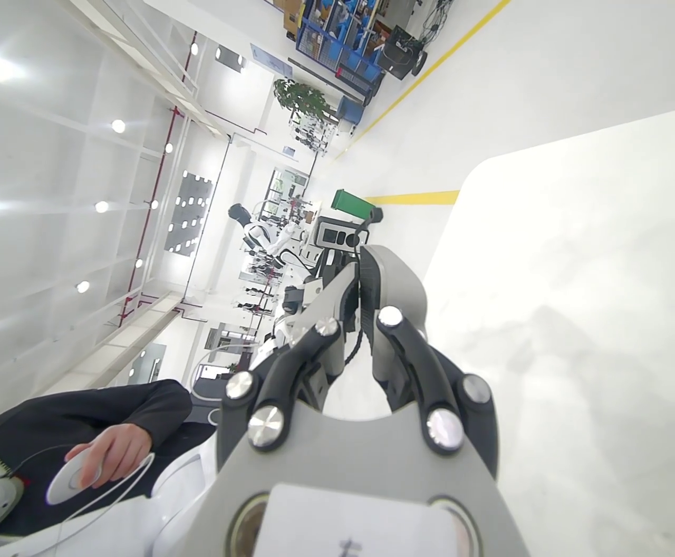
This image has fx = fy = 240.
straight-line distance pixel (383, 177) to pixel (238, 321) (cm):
631
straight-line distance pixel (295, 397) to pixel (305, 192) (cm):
725
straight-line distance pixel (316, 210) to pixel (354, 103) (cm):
346
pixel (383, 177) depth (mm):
2863
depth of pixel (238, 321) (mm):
6979
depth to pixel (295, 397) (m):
0.07
